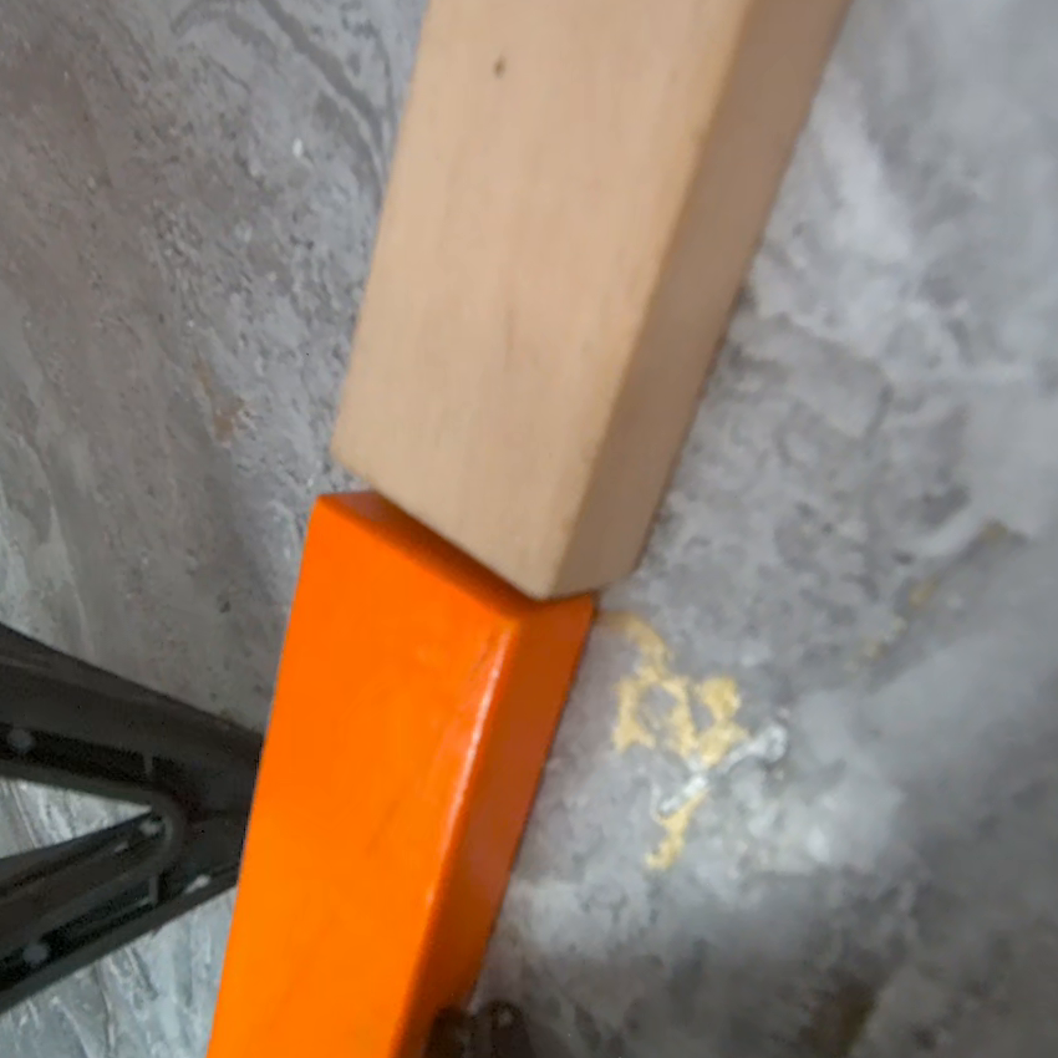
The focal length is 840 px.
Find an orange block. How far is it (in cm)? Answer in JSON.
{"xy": [426, 661], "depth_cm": 7.6}
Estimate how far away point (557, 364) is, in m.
0.065
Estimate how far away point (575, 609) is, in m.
0.077
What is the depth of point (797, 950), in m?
0.072
